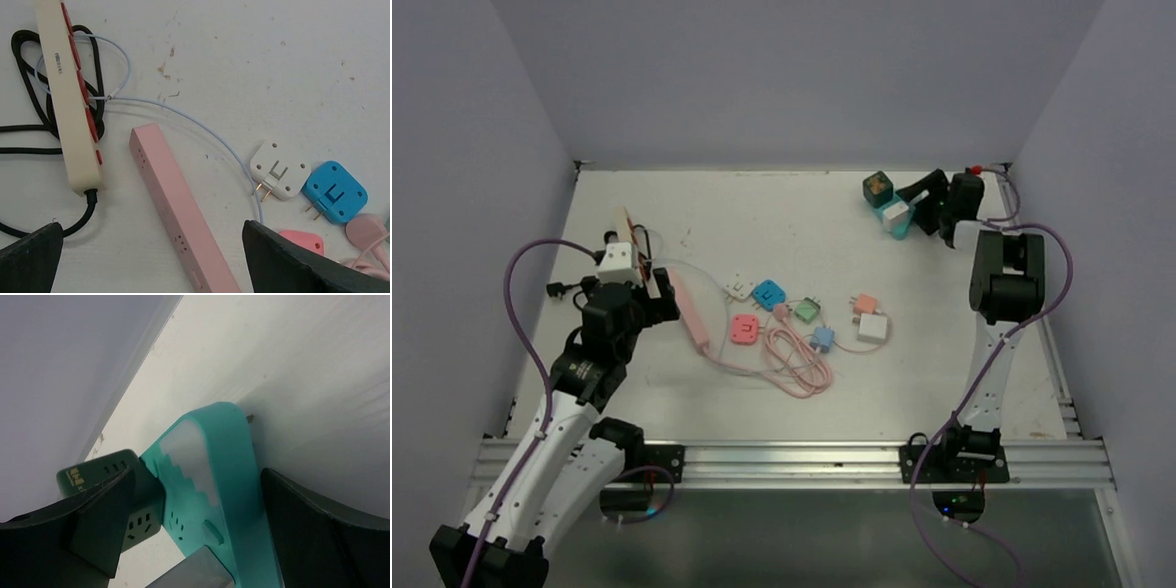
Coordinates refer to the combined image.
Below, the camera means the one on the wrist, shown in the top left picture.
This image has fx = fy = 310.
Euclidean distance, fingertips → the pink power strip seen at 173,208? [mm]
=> 143 millimeters
